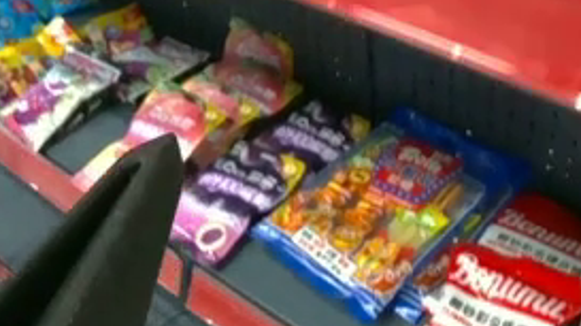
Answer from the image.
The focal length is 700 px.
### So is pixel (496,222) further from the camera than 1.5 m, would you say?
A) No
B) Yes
A) No

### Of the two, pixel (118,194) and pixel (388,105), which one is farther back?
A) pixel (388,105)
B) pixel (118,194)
A) pixel (388,105)

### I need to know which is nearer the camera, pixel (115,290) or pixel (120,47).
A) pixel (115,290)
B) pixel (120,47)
A) pixel (115,290)

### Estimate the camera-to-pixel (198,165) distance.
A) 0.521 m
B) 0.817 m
B) 0.817 m

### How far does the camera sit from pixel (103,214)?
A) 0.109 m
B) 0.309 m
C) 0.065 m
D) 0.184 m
A) 0.109 m

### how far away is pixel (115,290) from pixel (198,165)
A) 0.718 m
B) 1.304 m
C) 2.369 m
A) 0.718 m

